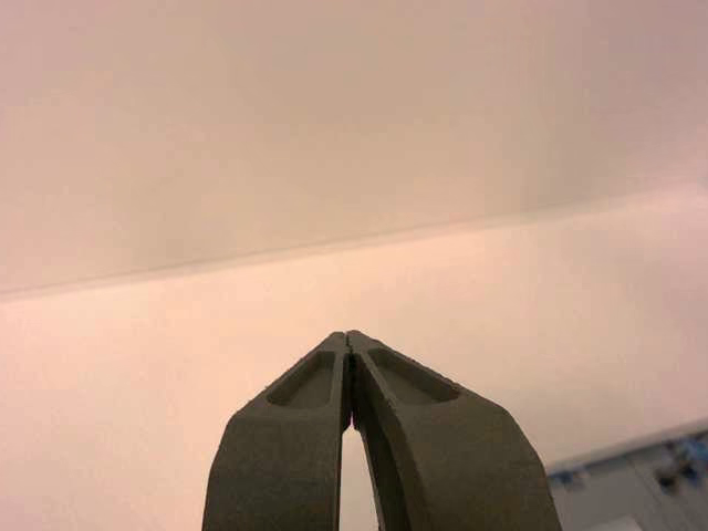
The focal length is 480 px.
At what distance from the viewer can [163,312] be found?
57.1 centimetres

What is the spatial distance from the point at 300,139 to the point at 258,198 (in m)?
0.093

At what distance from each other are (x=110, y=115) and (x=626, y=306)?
641mm

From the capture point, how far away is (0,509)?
15.87 inches

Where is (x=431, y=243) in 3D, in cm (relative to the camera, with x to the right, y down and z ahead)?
(10.8, -3.0, 68.7)

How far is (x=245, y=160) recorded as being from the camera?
0.550 meters

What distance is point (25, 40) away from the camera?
405mm

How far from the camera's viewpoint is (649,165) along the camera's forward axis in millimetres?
766

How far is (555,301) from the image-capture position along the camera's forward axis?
62.3cm

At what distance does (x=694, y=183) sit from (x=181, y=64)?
0.810 m

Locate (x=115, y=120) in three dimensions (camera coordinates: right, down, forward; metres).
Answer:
(-0.247, -0.151, 0.475)

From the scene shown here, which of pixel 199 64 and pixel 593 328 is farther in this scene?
pixel 593 328

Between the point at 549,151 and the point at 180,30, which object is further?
the point at 549,151

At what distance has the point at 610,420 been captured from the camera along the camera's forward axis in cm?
50.7

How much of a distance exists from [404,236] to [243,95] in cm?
30.5

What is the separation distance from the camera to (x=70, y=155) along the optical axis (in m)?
0.485

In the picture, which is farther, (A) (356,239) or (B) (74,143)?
(A) (356,239)

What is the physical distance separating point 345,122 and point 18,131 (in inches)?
13.60

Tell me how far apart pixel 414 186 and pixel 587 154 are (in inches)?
10.47

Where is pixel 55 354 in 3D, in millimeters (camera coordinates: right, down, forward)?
(-342, 103, 520)

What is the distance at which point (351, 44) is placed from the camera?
0.497m
